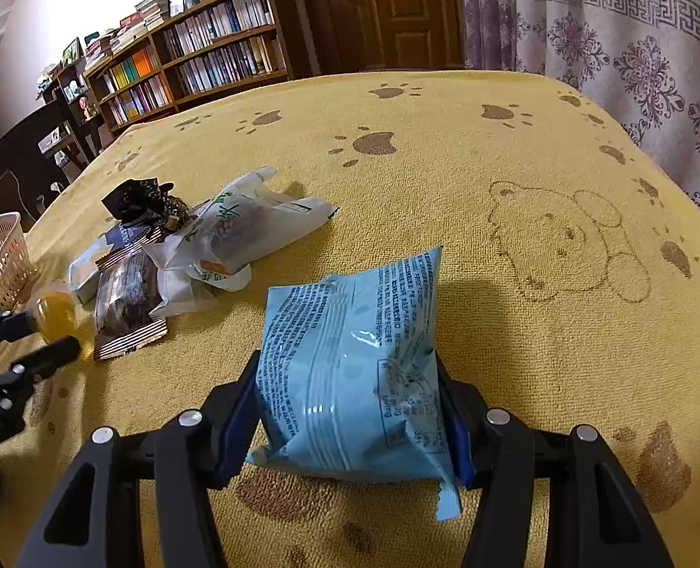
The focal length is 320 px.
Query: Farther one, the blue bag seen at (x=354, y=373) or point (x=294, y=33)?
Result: Point (x=294, y=33).
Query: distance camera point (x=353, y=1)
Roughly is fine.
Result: 110 centimeters.
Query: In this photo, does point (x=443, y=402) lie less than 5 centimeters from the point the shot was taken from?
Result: No.
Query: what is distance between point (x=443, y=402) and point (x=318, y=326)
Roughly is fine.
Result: 5 centimeters.
